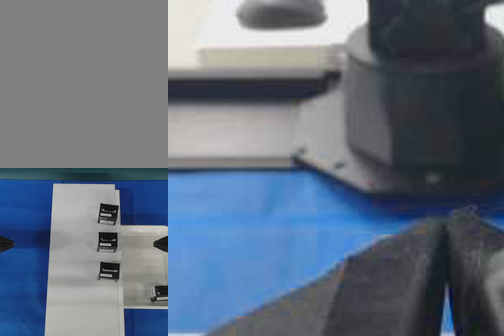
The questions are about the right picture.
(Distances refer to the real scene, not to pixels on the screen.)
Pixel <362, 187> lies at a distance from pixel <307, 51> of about 429 mm.
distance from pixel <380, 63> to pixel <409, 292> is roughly 551 mm
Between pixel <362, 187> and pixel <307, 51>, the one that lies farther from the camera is pixel <307, 51>.
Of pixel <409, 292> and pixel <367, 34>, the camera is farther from pixel <367, 34>.
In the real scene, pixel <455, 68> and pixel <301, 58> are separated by 449 mm, point to point.
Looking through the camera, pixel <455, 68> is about 651 mm away.
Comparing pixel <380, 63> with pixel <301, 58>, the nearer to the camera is pixel <380, 63>.
